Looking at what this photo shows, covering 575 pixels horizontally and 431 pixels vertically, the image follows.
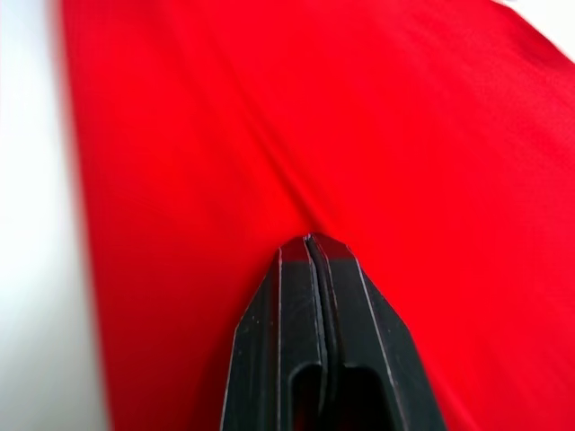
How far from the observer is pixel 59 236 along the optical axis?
8.9cm

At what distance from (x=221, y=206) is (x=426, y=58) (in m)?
0.13

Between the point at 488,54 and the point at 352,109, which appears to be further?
the point at 488,54

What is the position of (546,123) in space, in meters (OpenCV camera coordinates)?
(0.115, -0.040, 0.156)

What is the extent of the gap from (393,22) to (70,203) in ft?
0.56

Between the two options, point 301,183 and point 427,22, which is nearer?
point 301,183

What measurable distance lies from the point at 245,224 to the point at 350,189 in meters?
0.04

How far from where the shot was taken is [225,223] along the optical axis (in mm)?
98

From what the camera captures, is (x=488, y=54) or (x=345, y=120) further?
(x=488, y=54)

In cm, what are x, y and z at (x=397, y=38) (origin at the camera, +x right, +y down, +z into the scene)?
(5.3, -8.5, 17.1)

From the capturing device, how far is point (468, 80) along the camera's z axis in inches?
6.22

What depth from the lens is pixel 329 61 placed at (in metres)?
0.15

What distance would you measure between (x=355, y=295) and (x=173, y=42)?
11.1cm

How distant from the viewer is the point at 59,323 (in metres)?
0.08

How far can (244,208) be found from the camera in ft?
0.33

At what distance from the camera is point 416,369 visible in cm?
5.6

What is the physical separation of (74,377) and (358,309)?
63 mm

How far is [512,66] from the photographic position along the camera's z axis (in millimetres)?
184

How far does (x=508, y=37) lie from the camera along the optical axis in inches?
8.14

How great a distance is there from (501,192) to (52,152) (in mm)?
148

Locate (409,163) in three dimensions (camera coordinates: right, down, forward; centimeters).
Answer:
(4.1, -1.7, 12.0)
